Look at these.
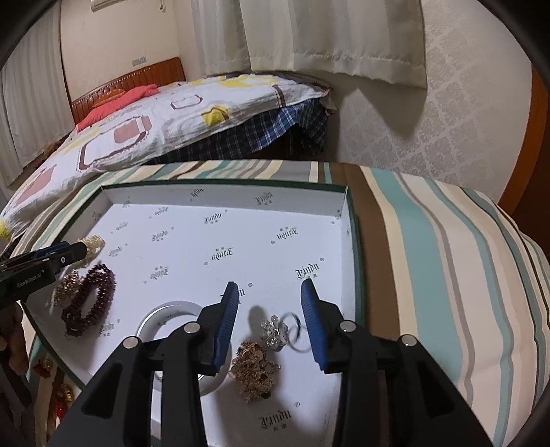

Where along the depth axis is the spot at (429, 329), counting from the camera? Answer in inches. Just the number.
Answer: 4.4
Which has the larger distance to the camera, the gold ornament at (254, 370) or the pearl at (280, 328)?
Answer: pearl
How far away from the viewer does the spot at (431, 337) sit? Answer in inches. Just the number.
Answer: 4.2
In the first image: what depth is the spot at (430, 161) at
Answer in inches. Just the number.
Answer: 19.7
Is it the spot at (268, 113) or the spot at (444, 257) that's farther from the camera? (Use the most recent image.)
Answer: spot at (268, 113)
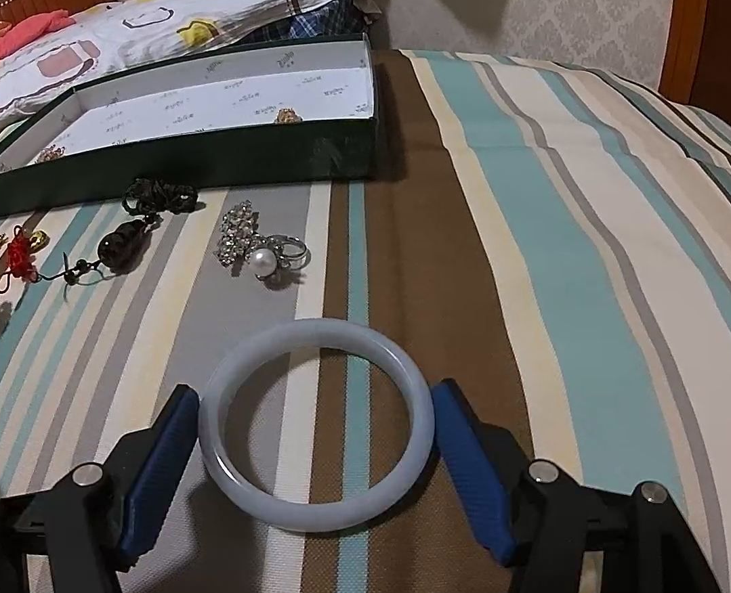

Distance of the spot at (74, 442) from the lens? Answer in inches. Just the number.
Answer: 4.5
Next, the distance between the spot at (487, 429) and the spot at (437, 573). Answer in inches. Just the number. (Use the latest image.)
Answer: 1.7
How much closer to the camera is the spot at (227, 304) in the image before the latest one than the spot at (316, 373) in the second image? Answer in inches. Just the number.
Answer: 1.7
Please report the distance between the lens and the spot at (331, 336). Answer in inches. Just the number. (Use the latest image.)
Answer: 5.3
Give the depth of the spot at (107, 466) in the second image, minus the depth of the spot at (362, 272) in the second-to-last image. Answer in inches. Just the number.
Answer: -1.9
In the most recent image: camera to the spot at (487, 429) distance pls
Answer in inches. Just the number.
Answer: 3.7
